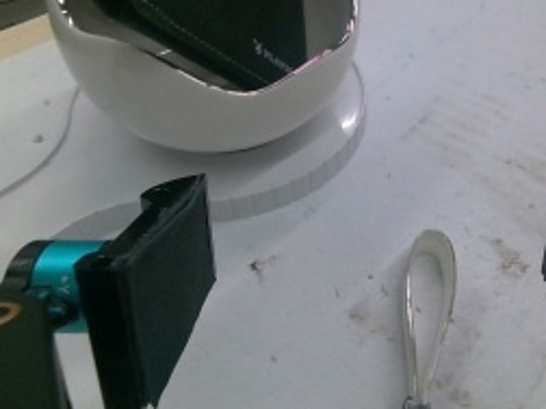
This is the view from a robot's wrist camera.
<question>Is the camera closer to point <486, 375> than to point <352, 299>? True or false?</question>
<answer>True.</answer>
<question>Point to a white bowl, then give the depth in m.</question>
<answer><193, 102>, 0.187 m</answer>
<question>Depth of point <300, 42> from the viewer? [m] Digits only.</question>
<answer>0.233</answer>
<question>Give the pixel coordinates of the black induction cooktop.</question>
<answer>Can't see any black induction cooktop.</answer>
